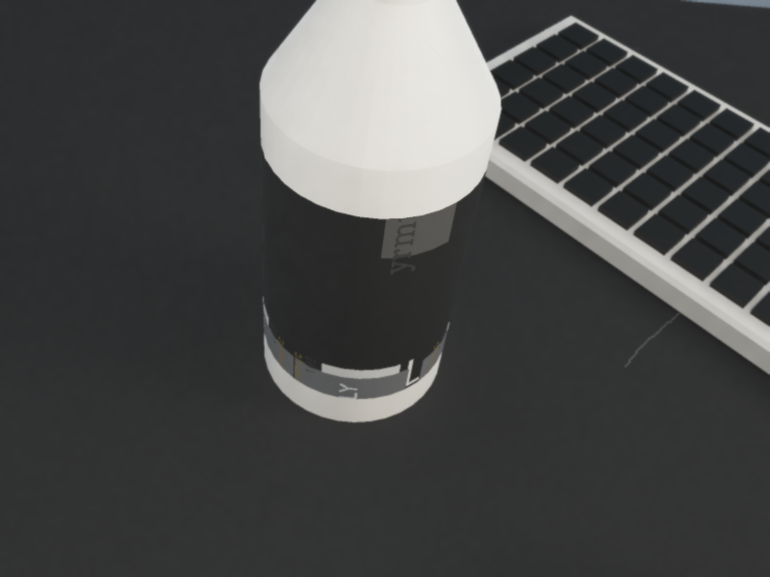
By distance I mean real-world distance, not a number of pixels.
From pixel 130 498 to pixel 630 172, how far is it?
25.4cm

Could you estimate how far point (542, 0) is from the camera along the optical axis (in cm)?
51.5

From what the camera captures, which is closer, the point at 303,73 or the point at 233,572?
the point at 303,73

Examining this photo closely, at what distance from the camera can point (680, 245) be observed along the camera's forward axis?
14.50 inches

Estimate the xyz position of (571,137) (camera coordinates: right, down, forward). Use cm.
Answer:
(8.7, -7.1, 40.4)

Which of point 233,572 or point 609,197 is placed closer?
point 233,572

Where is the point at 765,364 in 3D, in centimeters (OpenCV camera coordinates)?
(15.1, 3.0, 34.1)

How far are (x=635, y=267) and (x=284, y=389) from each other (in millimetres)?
158

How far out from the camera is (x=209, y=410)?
0.310 metres

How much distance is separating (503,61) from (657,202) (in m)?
0.118

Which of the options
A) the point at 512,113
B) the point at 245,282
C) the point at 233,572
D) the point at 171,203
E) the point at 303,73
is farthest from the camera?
the point at 512,113

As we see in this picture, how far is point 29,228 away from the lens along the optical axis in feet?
1.174

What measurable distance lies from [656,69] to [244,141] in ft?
0.709

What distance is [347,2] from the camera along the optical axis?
0.696ft

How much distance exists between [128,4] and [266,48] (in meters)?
0.083

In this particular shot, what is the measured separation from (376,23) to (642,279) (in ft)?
0.658

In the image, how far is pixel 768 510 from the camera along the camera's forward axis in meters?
0.305

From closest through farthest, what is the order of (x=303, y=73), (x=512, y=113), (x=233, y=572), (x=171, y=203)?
(x=303, y=73)
(x=233, y=572)
(x=171, y=203)
(x=512, y=113)

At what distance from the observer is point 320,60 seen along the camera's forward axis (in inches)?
8.58

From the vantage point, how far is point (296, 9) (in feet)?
1.587

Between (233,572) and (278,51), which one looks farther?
(233,572)

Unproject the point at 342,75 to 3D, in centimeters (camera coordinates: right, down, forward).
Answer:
(-1.1, -5.3, 21.6)

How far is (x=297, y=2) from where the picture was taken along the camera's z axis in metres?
0.488
